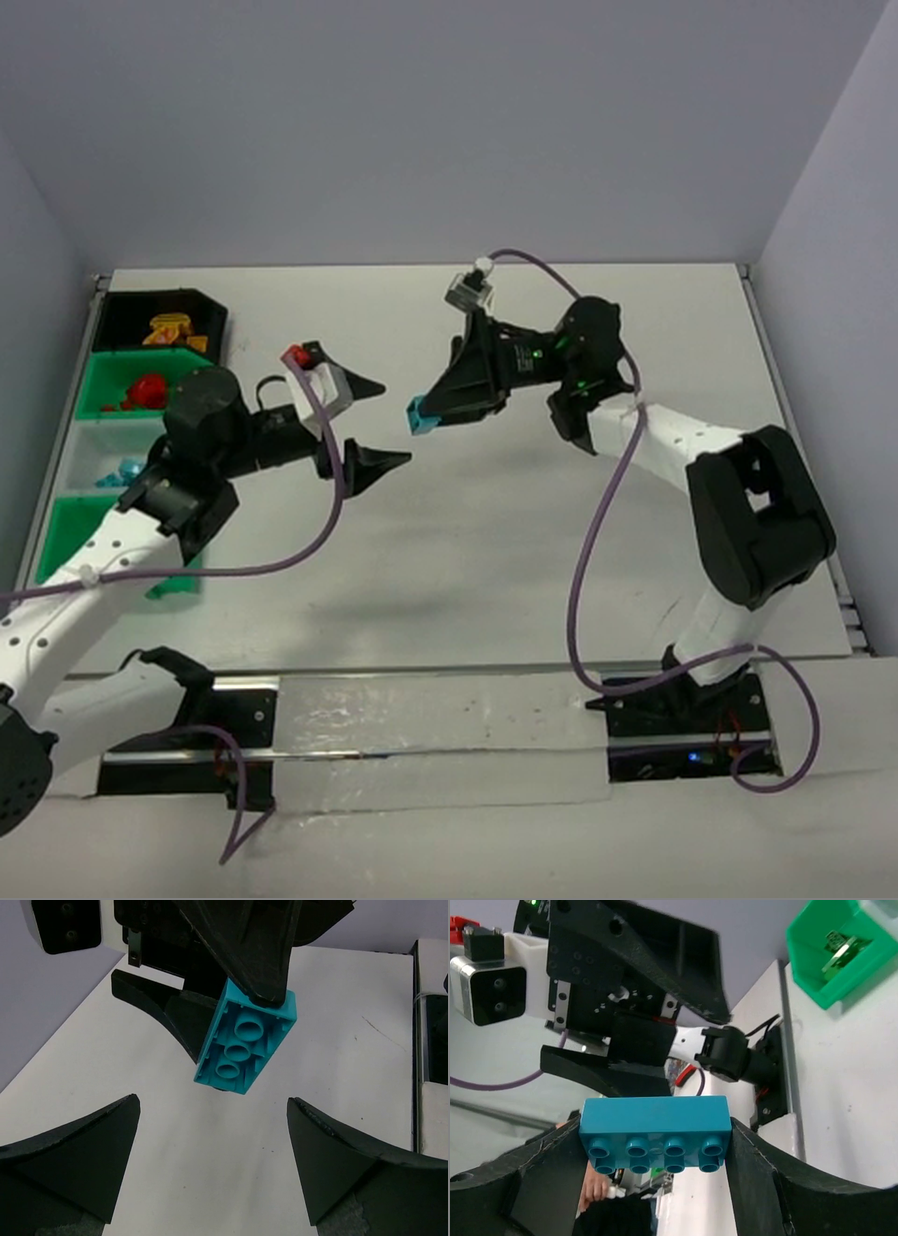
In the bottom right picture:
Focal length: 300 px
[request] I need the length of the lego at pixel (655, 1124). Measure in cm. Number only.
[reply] 6.3
